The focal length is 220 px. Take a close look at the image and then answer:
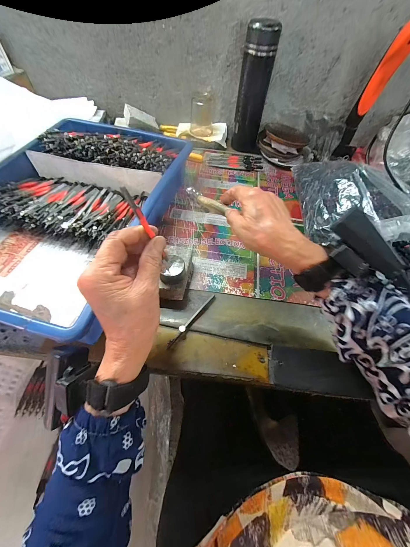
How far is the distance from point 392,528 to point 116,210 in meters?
0.51

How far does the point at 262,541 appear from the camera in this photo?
0.22 m

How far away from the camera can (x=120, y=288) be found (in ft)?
0.61

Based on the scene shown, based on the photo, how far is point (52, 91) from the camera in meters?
0.58

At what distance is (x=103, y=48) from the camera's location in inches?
19.67

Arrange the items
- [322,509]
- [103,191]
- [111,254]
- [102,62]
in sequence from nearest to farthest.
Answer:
[111,254]
[322,509]
[103,191]
[102,62]

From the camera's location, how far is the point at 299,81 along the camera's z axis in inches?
20.21

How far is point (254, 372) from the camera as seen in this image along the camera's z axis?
279 mm

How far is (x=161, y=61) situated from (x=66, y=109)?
258mm

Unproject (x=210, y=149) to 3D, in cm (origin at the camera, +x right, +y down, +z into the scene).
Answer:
(1.3, -32.0, 57.1)

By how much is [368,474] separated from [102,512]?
16.63 inches

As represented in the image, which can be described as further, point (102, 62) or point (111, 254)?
point (102, 62)

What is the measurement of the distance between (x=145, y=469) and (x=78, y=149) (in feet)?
2.15

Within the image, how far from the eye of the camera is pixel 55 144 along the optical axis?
1.317ft

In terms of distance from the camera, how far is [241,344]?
29.5 cm

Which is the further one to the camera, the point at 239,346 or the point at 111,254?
the point at 239,346

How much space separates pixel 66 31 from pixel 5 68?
0.17m

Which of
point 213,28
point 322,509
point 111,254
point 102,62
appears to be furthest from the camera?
point 102,62

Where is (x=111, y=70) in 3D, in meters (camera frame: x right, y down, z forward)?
(-0.224, -0.489, 0.531)

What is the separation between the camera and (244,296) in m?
0.34

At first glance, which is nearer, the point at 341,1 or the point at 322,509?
the point at 322,509

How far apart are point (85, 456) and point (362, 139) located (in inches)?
33.86

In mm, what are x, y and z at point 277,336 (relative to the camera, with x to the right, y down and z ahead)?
(99, 87, 301)
